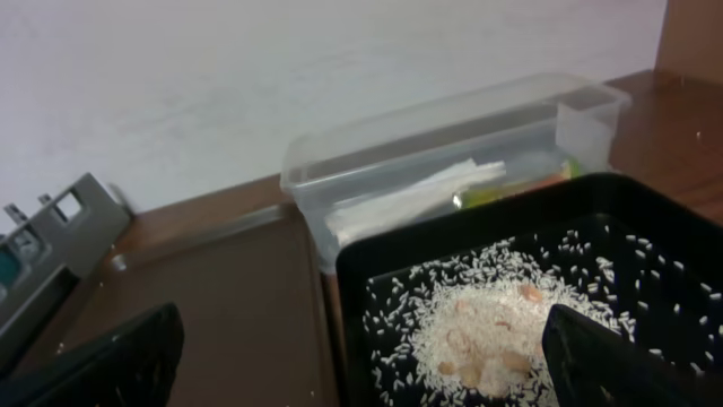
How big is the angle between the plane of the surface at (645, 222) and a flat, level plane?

83°

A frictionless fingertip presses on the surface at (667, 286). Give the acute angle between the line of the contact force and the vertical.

2°

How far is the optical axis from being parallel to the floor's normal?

60°

